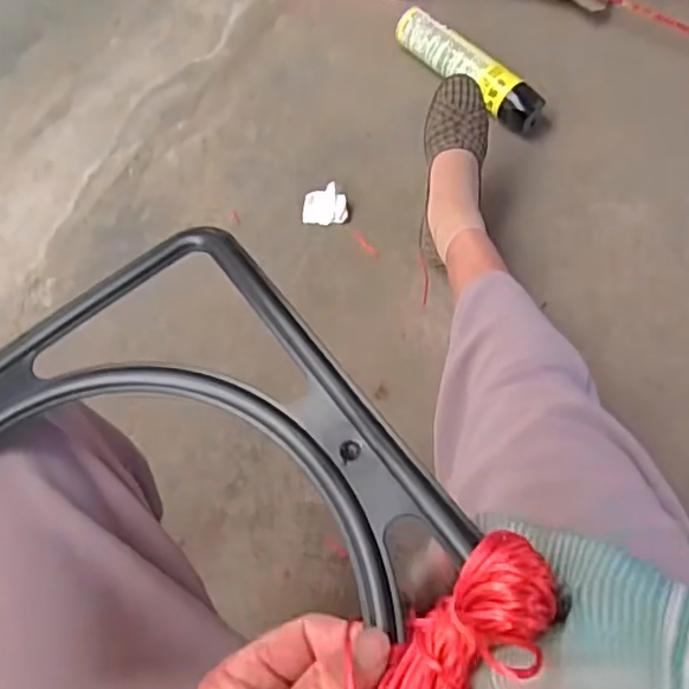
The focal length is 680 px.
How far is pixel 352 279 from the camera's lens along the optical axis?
93.8cm

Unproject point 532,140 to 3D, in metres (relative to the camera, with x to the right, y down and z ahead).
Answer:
(0.287, -0.312, 1.040)

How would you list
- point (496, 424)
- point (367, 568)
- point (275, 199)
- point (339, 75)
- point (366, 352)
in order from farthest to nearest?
point (339, 75), point (275, 199), point (366, 352), point (496, 424), point (367, 568)

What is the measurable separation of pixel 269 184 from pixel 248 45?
29.3 cm

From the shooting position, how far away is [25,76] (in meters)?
1.146

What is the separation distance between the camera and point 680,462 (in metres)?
0.831

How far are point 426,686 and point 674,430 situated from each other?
0.707 metres

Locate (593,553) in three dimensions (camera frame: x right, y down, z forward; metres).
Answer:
(0.099, 0.083, 0.270)

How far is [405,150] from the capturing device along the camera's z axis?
102.0 cm

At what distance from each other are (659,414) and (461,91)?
0.475m

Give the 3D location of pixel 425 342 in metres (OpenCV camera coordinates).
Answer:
(0.107, -0.002, 0.898)

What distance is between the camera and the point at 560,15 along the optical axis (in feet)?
3.749

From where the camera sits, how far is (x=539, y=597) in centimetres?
23.8

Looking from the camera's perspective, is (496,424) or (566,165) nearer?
(496,424)

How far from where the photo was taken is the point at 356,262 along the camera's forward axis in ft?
3.127

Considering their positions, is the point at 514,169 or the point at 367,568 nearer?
the point at 367,568

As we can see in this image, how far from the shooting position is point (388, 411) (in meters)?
0.872

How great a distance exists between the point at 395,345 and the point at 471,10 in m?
0.635

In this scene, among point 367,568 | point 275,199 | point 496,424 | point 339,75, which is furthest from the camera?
point 339,75

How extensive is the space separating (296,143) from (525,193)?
35.4cm

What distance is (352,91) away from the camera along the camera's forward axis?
1.085m

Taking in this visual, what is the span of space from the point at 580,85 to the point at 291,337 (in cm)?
94.3
